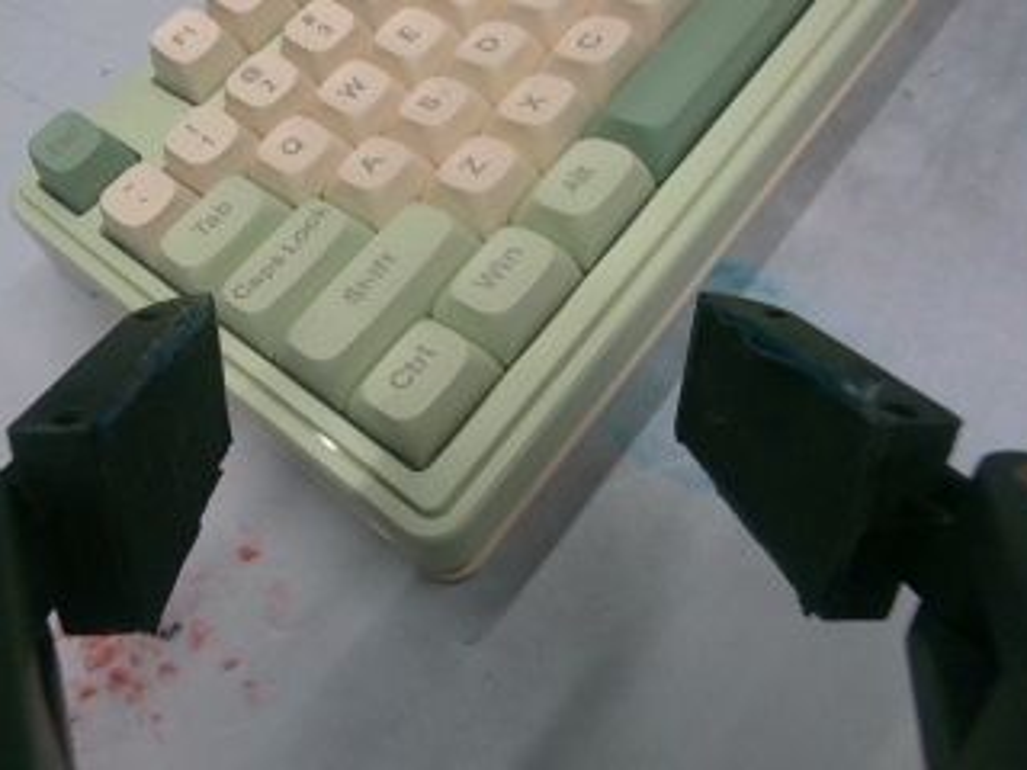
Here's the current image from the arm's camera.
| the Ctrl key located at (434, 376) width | 2.1 centimeters |
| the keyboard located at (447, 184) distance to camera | 13.0 centimeters |
